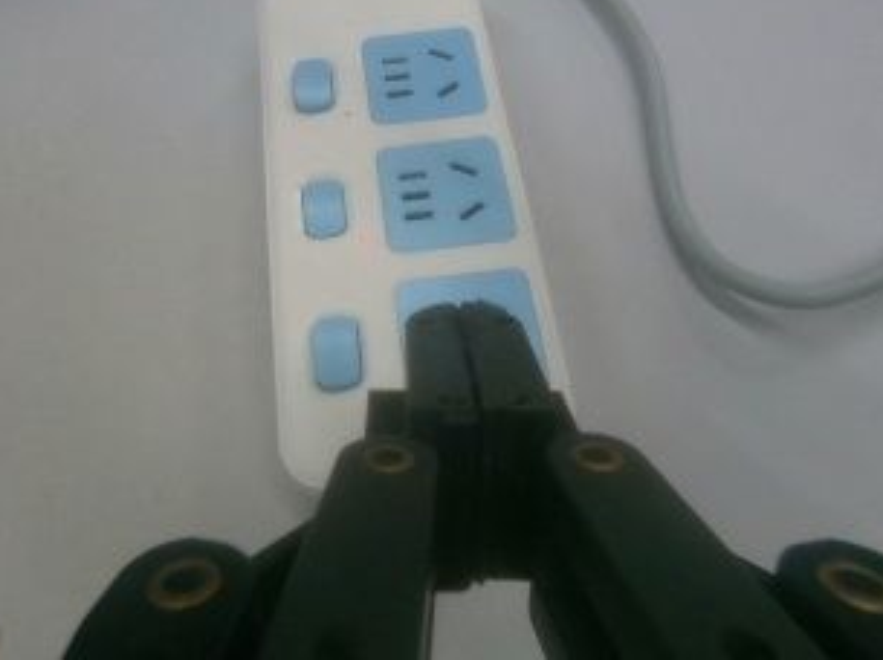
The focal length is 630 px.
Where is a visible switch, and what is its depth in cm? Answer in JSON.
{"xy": [337, 331], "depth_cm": 15.5}
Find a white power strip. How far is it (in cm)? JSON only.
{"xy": [395, 192], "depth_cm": 17.1}
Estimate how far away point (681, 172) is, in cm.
20.7
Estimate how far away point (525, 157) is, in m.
0.210
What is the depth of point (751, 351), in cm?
18.3
